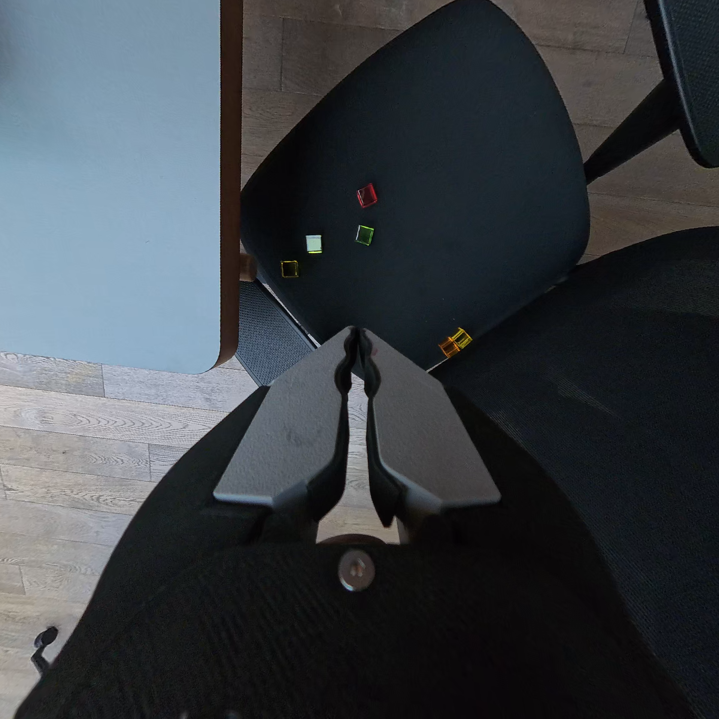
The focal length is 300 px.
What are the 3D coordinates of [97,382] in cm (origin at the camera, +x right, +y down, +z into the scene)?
(-94.0, 8.4, 108.3)

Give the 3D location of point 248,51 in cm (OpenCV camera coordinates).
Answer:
(-30.4, -84.2, 82.3)

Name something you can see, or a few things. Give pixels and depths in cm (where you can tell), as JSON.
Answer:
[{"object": "mesh backrest", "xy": [603, 428]}, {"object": "pale green cube", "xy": [314, 243], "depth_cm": 48.9}, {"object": "black chair seat", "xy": [447, 163], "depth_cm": 46.8}, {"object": "red cube", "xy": [367, 195], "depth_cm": 47.9}, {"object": "yellow cube", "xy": [289, 269], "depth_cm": 49.9}, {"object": "orange cube", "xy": [449, 346], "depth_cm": 55.8}]

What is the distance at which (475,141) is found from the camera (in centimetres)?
45.7

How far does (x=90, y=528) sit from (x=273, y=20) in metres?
1.88

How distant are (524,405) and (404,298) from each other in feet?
0.92

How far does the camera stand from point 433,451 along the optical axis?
2.95 inches

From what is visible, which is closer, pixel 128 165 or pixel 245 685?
pixel 245 685

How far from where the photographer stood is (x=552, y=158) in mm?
458

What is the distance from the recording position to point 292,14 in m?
0.80

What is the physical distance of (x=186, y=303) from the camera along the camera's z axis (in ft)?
0.74

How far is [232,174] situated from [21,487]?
5.642ft

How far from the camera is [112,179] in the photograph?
0.21m

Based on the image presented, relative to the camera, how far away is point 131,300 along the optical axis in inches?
8.93

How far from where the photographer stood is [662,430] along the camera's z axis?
0.24m

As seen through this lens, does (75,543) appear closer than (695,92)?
No

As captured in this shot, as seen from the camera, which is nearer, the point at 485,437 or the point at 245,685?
the point at 245,685

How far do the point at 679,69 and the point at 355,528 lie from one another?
4.415ft
